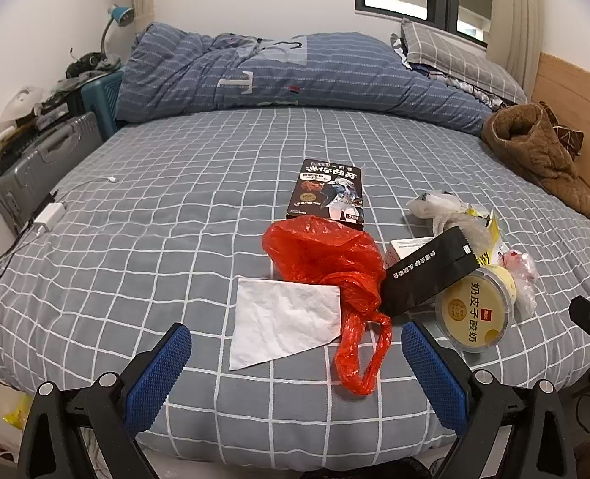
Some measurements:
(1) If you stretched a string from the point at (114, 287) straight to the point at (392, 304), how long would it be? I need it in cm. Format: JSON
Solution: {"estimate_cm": 32.0}
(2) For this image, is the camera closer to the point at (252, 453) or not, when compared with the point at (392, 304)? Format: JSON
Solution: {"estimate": true}
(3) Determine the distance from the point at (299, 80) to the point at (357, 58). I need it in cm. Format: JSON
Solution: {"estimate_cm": 22.7}
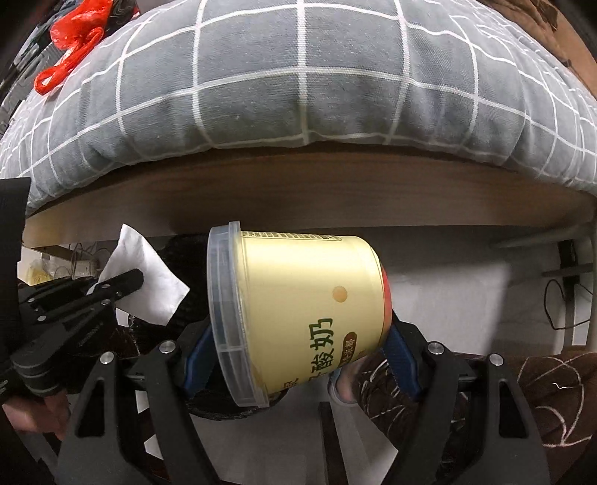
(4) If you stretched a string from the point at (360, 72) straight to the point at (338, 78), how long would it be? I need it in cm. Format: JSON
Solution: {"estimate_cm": 1.1}
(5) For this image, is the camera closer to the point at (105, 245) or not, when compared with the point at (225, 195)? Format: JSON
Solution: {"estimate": false}
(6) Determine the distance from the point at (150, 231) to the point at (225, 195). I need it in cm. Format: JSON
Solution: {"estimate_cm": 17.9}
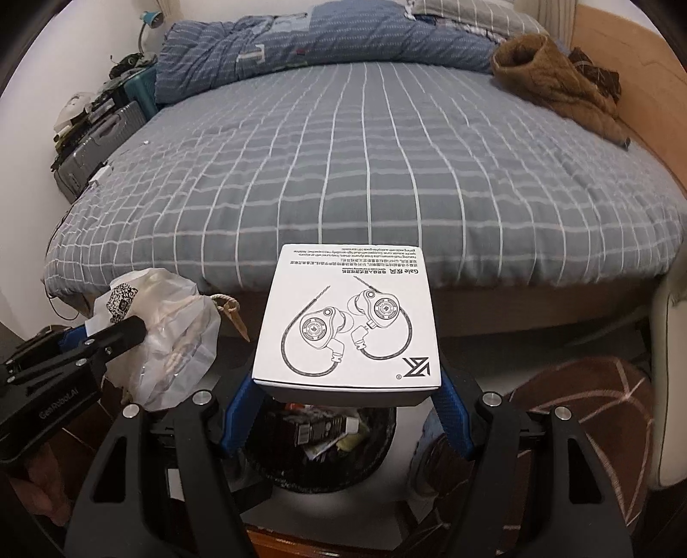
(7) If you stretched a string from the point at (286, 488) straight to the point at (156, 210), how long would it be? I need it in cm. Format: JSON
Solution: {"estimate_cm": 47.9}
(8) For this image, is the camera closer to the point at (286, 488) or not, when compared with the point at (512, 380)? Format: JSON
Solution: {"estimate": true}
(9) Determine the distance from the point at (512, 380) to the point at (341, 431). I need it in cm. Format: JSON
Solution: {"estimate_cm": 47.4}
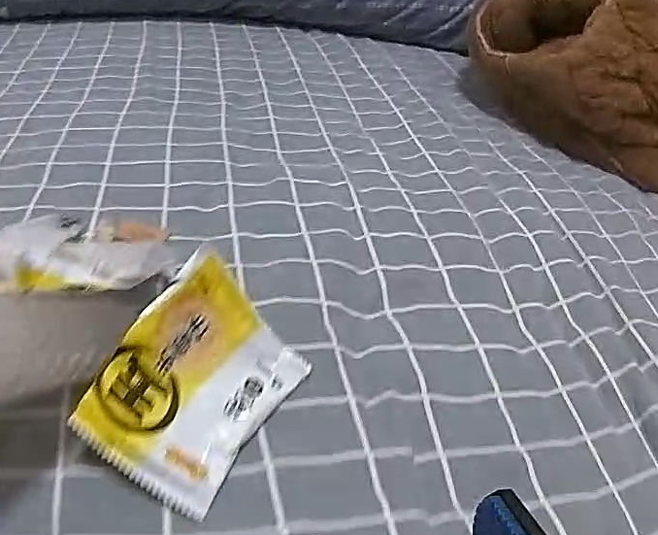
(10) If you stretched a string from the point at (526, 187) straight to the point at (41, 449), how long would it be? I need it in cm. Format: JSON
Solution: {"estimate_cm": 48.2}
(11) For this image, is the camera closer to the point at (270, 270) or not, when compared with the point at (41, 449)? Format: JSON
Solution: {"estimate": false}
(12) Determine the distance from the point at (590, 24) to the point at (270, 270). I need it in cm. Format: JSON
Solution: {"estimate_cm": 50.8}
